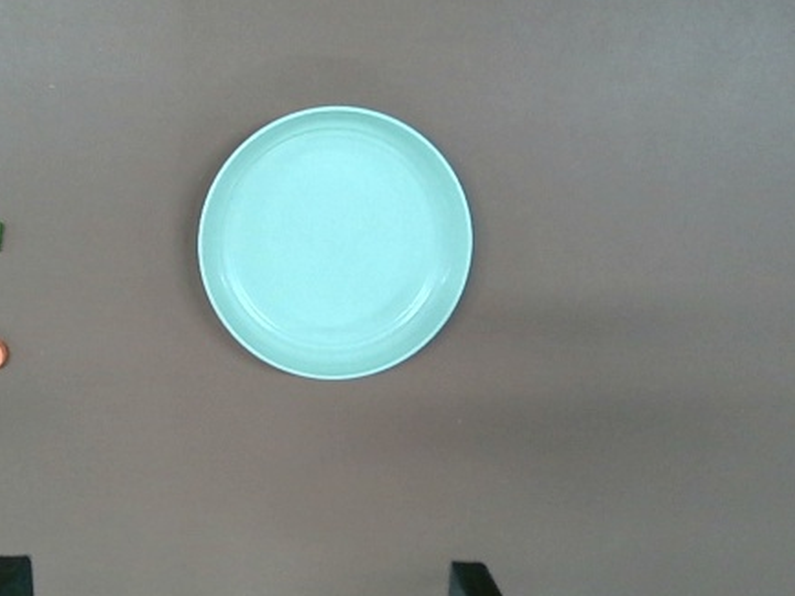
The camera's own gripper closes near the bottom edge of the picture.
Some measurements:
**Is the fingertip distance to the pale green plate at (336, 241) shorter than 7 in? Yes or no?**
No.

